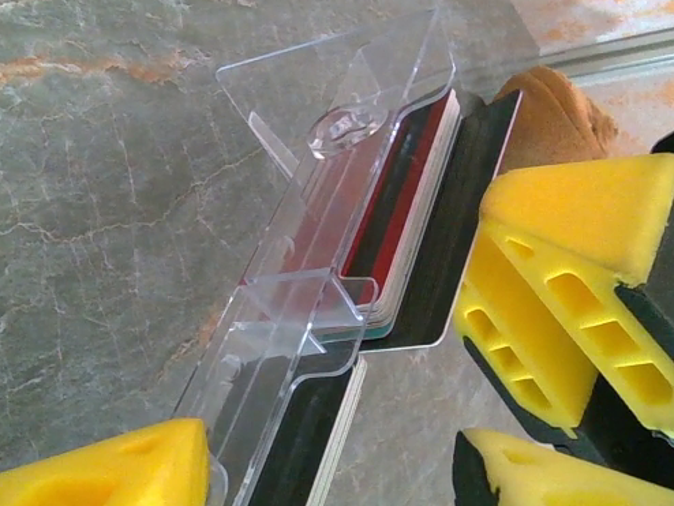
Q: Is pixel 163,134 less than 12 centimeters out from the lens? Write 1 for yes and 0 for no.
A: 0
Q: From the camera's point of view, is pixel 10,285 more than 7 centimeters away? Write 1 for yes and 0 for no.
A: 1
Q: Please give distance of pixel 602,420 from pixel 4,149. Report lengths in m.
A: 0.181 meters.
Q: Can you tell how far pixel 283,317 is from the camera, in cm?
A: 11.7 centimeters.
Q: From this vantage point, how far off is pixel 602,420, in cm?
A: 14.2 centimeters.
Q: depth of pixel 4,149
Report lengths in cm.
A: 15.0 centimeters.
